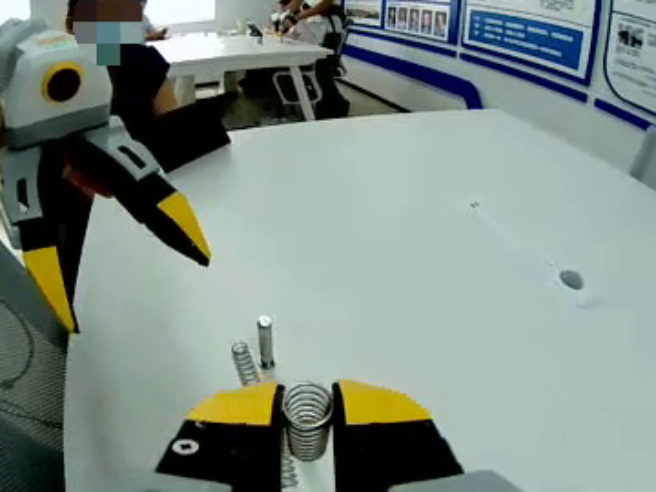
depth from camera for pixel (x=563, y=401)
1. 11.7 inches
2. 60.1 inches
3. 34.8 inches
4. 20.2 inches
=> 1
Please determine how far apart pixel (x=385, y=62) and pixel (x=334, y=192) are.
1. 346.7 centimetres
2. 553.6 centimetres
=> 1
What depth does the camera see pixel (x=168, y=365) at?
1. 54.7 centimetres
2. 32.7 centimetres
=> 2
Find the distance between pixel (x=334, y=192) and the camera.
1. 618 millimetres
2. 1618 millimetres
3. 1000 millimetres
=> 1
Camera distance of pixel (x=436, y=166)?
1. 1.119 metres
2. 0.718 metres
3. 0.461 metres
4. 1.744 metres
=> 2
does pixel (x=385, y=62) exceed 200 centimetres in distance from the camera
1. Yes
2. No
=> 1
